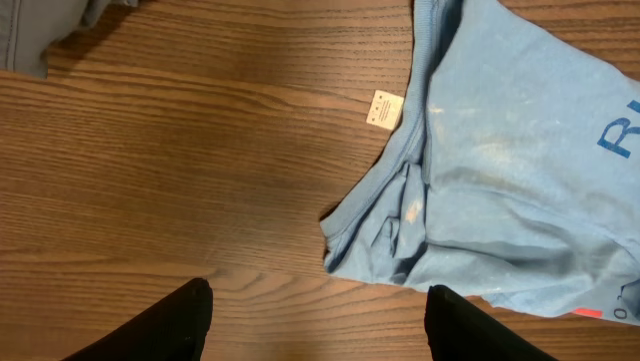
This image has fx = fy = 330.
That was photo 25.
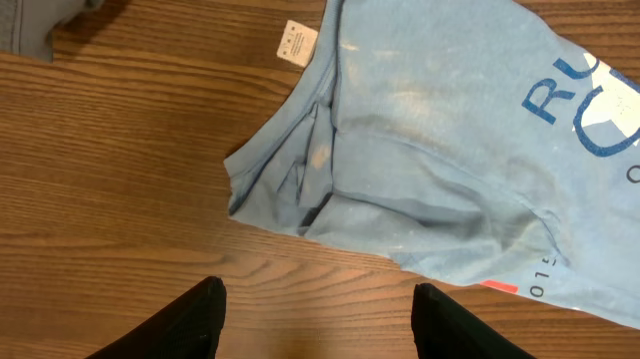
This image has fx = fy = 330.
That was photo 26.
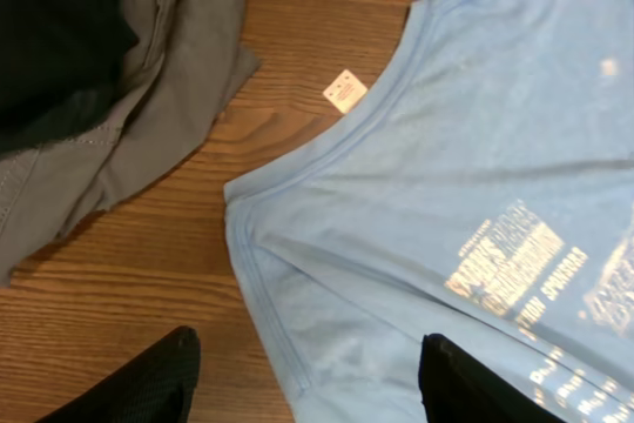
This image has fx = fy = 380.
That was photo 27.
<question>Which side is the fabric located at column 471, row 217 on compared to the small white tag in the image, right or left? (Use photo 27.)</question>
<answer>right</answer>
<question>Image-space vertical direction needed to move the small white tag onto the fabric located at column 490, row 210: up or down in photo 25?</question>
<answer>down</answer>
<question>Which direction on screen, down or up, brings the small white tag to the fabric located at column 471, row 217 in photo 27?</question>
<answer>down</answer>
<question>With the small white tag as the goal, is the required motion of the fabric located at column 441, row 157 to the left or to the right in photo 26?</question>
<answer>left</answer>
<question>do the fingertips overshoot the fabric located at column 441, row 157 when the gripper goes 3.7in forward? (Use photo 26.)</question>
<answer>nope</answer>
